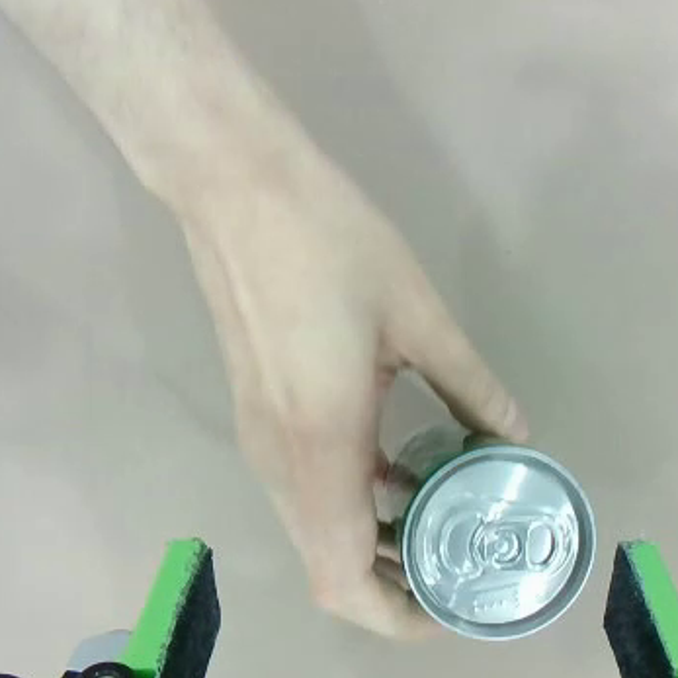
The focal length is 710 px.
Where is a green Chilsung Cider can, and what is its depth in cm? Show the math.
Location: (493, 518)
Endpoints: (454, 629), (514, 445)
Size in the image = √((514 - 454)² + (629 - 445)²) = 194 px
True size ≈ 5.6 cm
Depth = focal length × true size / size in the image = 710 × 5.6 / 194 = 20.5 cm
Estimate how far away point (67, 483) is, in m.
0.313
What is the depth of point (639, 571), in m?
0.120
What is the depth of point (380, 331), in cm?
20.3
